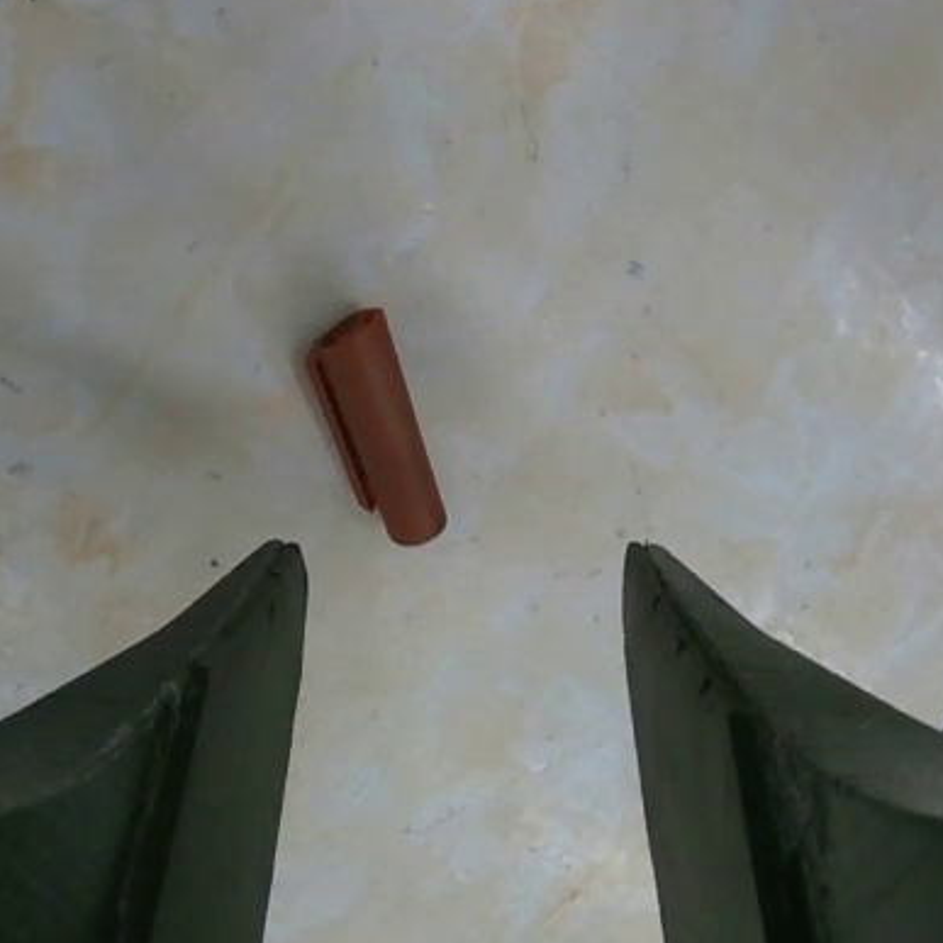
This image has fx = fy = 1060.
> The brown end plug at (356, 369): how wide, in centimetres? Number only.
1.4
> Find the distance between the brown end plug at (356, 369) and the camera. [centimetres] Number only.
16.8
